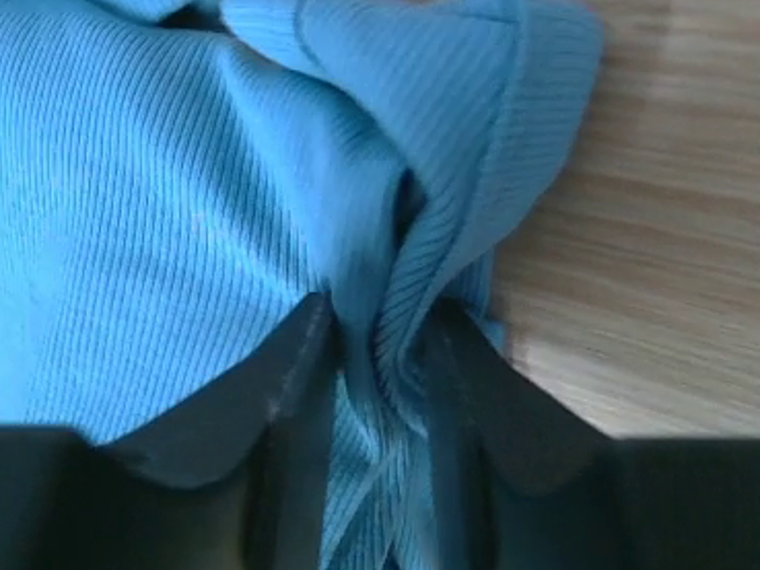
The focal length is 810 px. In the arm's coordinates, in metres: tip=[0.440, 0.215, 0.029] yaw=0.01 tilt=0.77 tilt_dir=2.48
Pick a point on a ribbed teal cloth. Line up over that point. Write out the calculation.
Ribbed teal cloth: at (153, 157)
Where the gripper would land: (416, 280)
Gap right in the picture ≈ -0.037 m
Gap up in the picture ≈ 0.025 m
Picture right, in the arm's axes = (cos(yaw), sin(yaw)) = (cos(0.01), sin(0.01)) = (1.000, 0.010)
Picture up, in the arm's axes = (-sin(yaw), cos(yaw)) = (-0.010, 1.000)
Move = gap right × picture right + gap up × picture up = -0.037 × (1.000, 0.010) + 0.025 × (-0.010, 1.000) = (-0.037, 0.025) m
Goal = tip + move = (0.440, 0.215) + (-0.037, 0.025) = (0.403, 0.240) m
Length of the move = √((-0.037)² + 0.025²) = 0.045 m
Lined up before moving (within 0.02 m)? 0.045 ≥ 0.02, so no
